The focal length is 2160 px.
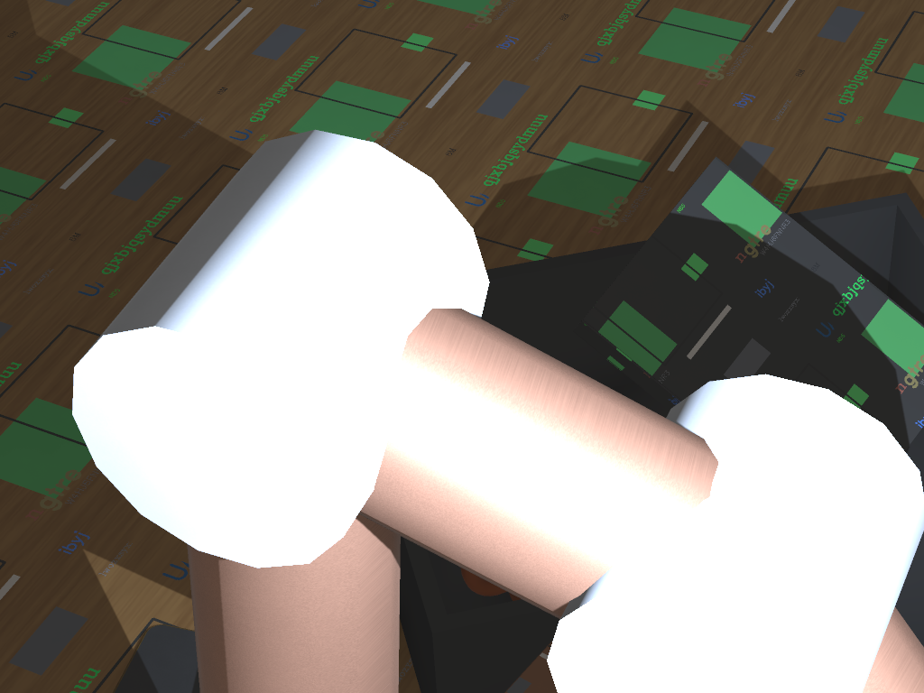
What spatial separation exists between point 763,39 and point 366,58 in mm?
338

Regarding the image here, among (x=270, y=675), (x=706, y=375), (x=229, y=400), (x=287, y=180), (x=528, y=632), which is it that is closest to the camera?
(x=229, y=400)

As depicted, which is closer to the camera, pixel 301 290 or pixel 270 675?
pixel 301 290

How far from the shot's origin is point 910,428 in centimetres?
130.8

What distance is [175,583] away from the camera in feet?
4.58

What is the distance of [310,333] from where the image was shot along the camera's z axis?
638 mm

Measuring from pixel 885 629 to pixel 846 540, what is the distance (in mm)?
37

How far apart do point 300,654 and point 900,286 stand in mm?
842

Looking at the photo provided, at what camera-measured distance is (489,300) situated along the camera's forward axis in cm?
143.7

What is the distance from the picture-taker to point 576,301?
1456 mm

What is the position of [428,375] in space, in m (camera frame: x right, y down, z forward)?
(-0.010, 0.009, 0.665)

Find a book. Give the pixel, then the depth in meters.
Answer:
(755,309), 1.310 meters

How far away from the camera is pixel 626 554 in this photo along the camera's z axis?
0.67 m

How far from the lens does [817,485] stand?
686 millimetres

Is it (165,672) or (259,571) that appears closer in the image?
(259,571)

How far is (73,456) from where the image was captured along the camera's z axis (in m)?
1.49

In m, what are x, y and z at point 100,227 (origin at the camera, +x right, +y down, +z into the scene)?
(-0.281, -0.092, 1.682)

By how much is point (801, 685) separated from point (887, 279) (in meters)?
0.89
